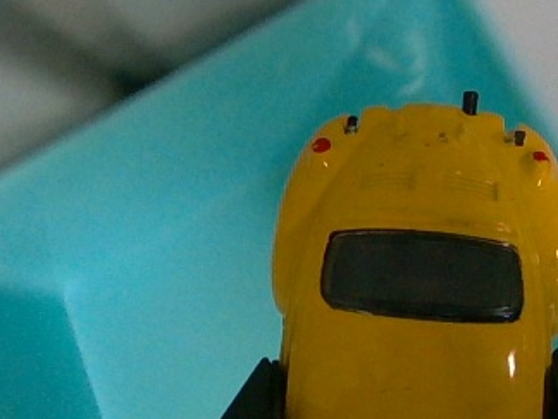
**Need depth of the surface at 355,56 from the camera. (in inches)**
It's roughly 10.3 in from the lens.

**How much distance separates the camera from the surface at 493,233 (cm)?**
It's about 8.8 cm away.

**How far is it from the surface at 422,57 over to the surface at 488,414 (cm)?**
The distance is about 21.6 cm.

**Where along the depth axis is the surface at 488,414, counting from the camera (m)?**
Somewhere near 0.081 m.

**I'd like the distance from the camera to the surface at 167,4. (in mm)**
Looks like 229 mm.

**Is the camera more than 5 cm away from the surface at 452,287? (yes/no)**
Yes.

